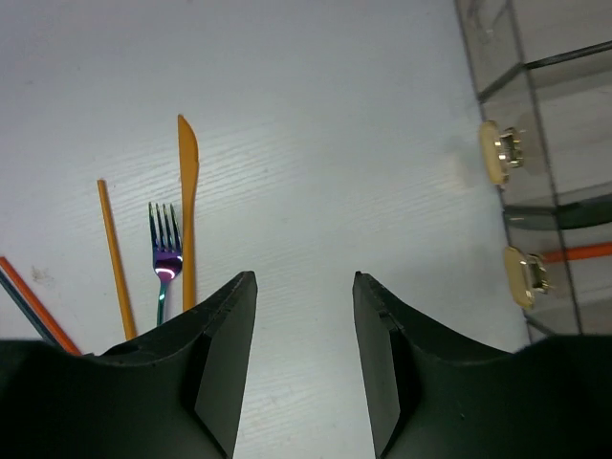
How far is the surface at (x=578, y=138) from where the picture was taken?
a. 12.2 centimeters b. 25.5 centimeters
b
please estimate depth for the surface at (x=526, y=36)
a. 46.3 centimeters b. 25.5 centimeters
b
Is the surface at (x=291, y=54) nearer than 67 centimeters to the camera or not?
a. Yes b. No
a
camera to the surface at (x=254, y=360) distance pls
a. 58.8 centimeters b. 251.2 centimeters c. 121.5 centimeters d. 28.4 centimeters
d
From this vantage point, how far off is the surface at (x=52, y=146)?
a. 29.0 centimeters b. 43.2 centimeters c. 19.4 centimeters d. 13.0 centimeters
a
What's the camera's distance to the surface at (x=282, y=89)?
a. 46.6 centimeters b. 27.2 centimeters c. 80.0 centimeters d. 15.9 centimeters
b
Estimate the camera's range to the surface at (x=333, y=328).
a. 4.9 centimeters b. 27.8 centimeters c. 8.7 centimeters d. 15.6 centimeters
b
